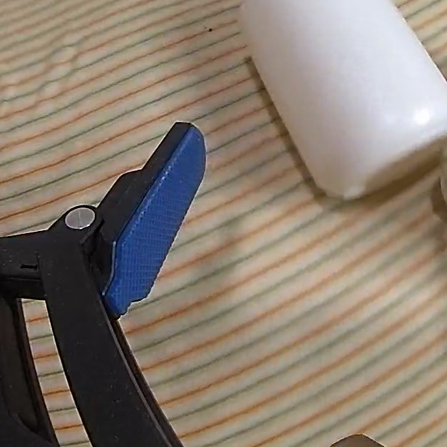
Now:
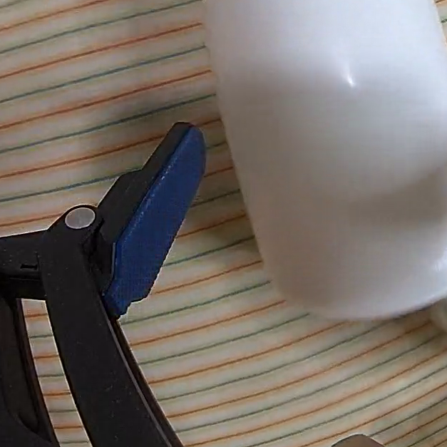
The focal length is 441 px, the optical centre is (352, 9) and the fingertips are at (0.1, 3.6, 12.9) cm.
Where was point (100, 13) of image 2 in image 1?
[166, 54]
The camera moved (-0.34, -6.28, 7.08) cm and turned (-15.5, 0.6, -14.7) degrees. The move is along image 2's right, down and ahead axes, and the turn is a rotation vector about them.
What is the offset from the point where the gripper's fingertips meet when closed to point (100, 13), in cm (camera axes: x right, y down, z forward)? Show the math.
In image 1: (166, 54)
Lens distortion: large, but it has little effect on this depth
With the camera's turn undone = (166, 54) rotated by (15.5, -0.6, 14.7) degrees = (166, -116)
Shift in y = -116 - 13 = -129 px
Pixels from centre = -116 - 9 = -125 px
Depth = (focal length × move down - pixels from centre × move ahead) / shift = (441 × (-6.28) - (-125) × 7.08) / (-129) = (-2769.48 - (-885)) / (-129) = -1884.48 / (-129) = 14.6 cm
Right of the camera ≈ -9.5 cm
Down from the camera ≈ 0.1 cm
From the fingertips = (right, down, depth) - fingertips = (-9.5, 0.1, 14.6) - (0.1, 3.6, 12.9) = (-9.6, -3.5, 1.7) cm
Between the fingers? no
